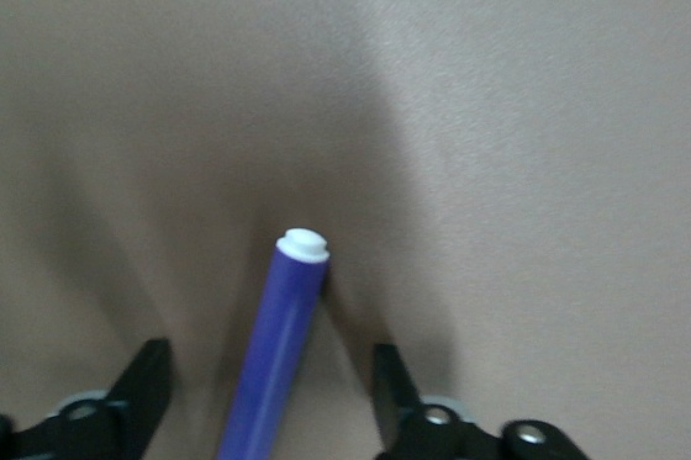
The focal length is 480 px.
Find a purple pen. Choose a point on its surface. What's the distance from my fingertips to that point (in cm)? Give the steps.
Where the fingertips would meet: pixel (270, 363), depth ≈ 16.4 cm
Purple pen: pixel (290, 315), depth ≈ 12.5 cm
Forward = object depth - fingertip depth = 12.5 - 16.4 = -3.9 cm
Right of the fingertips ≈ 0.8 cm
Down from the fingertips ≈ -2.8 cm
Distance = sqrt(forward^2 + right^2 + down^2) = sqrt((-3.9)^2 + 0.8^2 + (-2.8)^2) = 4.9 cm
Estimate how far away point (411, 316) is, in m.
0.14
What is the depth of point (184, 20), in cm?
12.9
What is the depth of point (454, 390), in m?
0.14
